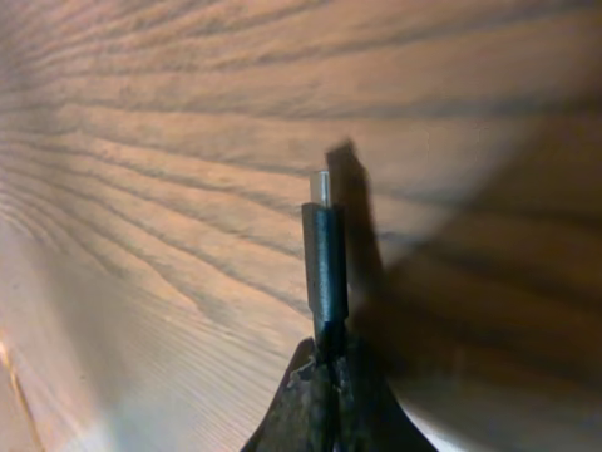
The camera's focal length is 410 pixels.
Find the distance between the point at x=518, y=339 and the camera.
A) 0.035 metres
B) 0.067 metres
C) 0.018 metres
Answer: B
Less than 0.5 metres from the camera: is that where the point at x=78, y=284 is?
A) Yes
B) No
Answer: A
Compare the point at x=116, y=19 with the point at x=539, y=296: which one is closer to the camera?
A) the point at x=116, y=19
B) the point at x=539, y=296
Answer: B
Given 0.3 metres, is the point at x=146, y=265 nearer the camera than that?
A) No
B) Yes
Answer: B
